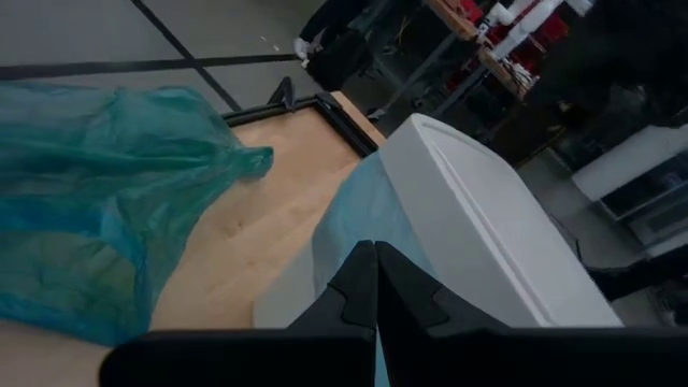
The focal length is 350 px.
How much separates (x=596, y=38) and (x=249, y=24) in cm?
286.4

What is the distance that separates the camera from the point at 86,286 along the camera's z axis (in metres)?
0.313

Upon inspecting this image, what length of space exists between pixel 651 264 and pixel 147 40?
7.604 feet

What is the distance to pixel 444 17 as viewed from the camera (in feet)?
7.828

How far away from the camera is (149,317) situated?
0.322 metres

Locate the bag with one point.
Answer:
[349, 215]

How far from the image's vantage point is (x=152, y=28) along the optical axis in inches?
78.32

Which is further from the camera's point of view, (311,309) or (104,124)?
(104,124)

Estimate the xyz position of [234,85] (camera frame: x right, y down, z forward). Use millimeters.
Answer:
(-679, -678, 2117)

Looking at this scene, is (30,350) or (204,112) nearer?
(30,350)

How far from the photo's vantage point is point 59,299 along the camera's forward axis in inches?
11.76

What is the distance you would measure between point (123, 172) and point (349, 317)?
429mm

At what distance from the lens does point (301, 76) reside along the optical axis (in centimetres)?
269.8

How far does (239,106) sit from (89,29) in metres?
0.779

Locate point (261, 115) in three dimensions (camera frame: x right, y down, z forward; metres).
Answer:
(-0.167, -0.160, 0.687)

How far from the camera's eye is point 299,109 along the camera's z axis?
2.604ft

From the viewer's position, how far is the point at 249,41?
8.340 feet
